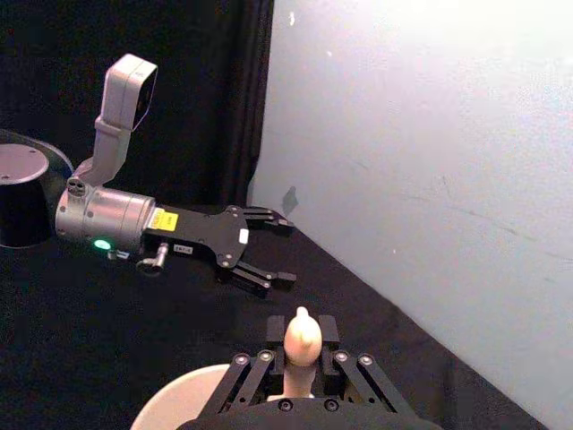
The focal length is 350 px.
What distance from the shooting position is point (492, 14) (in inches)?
16.23

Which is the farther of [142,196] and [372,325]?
[372,325]

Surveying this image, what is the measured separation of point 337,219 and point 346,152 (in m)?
0.127

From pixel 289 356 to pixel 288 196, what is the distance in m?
0.709

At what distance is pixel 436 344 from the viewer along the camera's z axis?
460 mm

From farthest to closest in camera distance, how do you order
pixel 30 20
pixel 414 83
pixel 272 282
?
pixel 30 20, pixel 414 83, pixel 272 282

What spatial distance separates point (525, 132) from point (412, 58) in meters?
0.207

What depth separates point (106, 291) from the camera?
0.448 m

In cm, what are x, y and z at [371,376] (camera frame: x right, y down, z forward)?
(3.1, 5.8, 12.5)

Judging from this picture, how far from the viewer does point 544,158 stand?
14.47 inches

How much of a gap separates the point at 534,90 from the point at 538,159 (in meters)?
0.073

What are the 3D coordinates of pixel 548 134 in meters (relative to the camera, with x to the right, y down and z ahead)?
(0.275, -0.084, 0.365)

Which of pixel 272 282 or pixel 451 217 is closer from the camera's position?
pixel 272 282

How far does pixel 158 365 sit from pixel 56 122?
2.298 ft

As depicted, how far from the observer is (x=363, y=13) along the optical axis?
604 millimetres

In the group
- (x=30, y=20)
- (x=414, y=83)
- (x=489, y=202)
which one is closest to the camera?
(x=489, y=202)

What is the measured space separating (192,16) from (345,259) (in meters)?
0.684

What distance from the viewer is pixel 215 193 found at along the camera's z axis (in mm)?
1015

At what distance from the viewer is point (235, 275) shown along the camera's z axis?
326mm

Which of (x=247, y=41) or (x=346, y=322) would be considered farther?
(x=247, y=41)

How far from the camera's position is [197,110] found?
0.927 m

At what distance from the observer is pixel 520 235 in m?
0.390

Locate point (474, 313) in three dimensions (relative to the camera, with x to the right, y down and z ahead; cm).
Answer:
(23.8, 12.2, 43.7)
